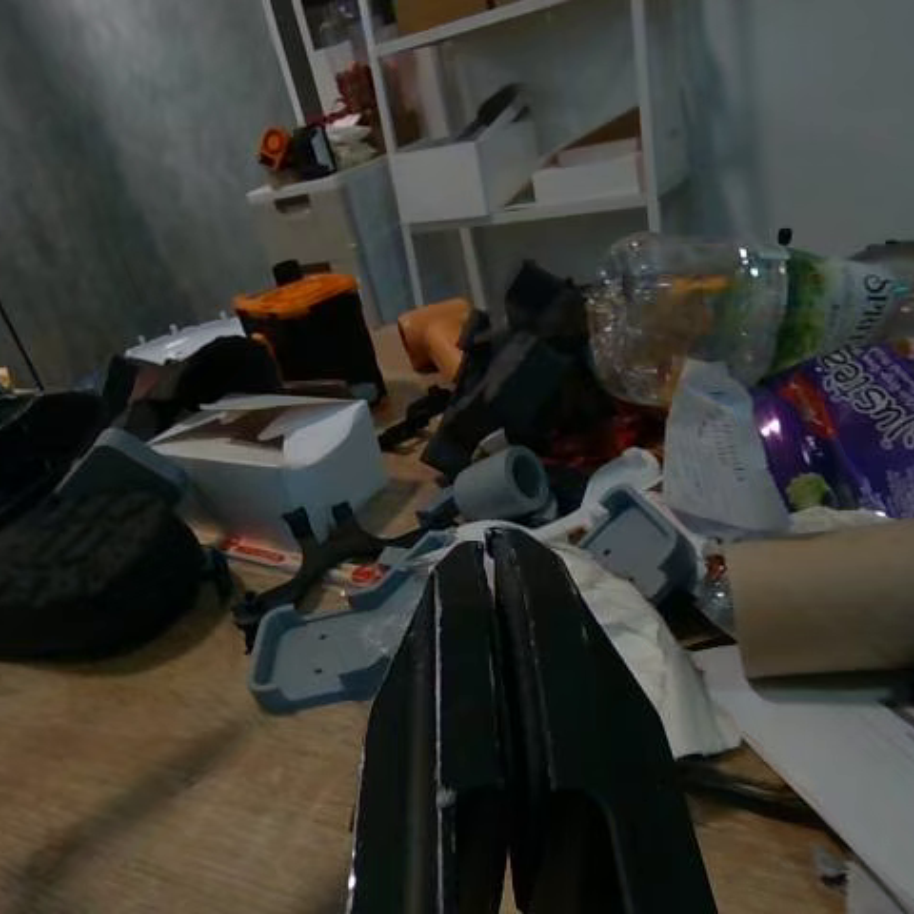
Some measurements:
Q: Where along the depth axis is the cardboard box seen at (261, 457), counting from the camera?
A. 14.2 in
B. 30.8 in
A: A
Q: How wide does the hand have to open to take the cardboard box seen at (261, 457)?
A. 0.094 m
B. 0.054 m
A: A
